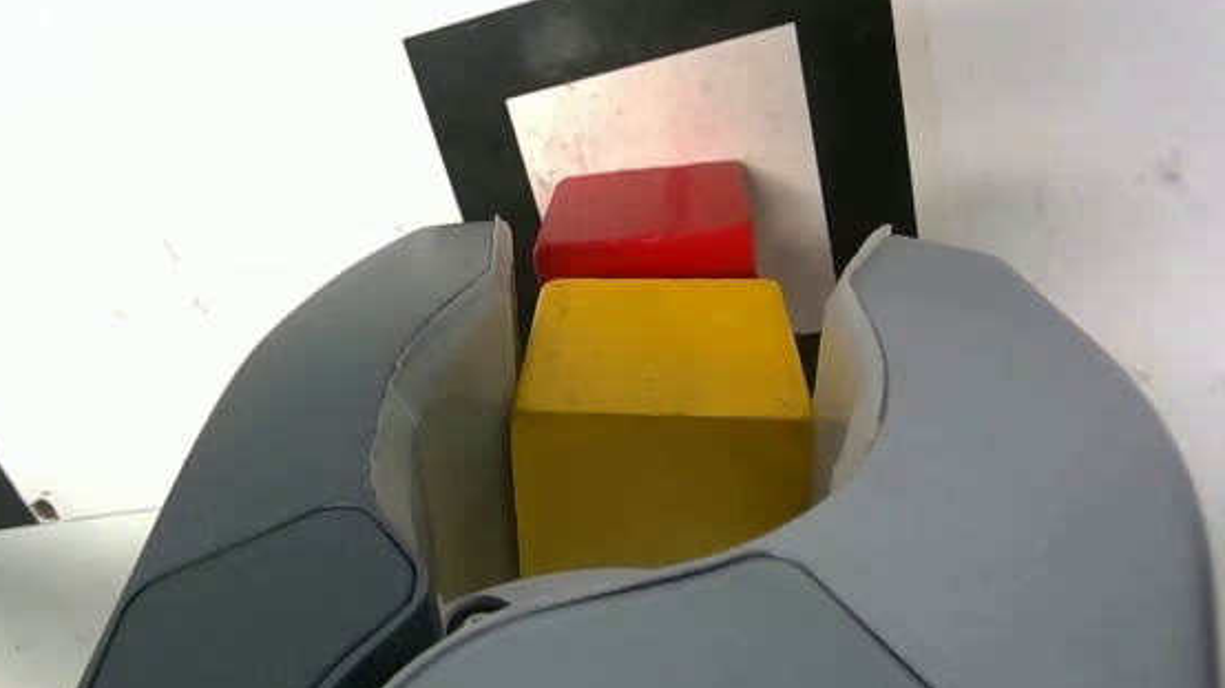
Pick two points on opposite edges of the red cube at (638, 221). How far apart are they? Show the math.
Actual span ~ 3.9 cm
Edges: (541, 224), (751, 219)
Span in pixels = sqrt((751 - 541)**2 + (224 - 219)**2) = 210 px
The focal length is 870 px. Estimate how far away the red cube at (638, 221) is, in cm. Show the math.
Depth = focal length * actual span / span in pixels = 870 * 3.9 / 210 = 16.2 cm
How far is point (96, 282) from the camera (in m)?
0.229
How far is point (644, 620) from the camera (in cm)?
6.0
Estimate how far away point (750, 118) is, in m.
0.181
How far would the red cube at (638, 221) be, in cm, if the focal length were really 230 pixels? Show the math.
Depth = focal length * actual span / span in pixels = 230 * 3.9 / 210 = 4.3 cm
